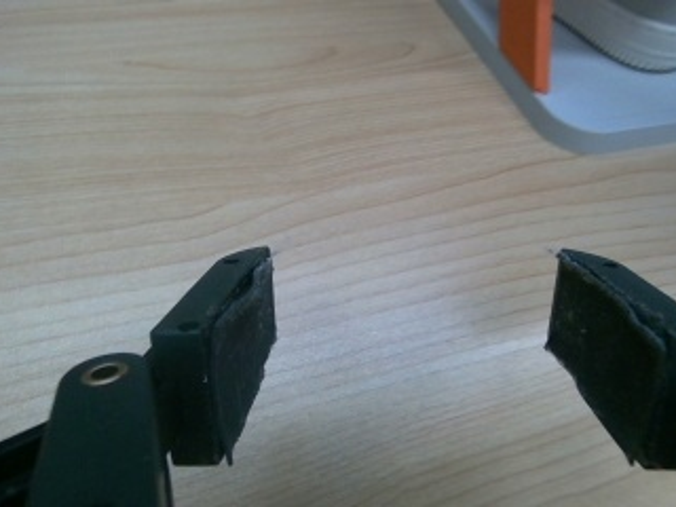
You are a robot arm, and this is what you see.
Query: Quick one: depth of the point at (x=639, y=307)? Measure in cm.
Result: 7.0 centimetres
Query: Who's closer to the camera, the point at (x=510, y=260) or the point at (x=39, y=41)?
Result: the point at (x=510, y=260)
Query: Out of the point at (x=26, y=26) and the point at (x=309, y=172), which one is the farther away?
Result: the point at (x=26, y=26)
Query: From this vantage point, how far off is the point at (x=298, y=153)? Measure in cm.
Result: 18.6 centimetres
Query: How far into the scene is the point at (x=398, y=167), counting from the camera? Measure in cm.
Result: 18.4 centimetres
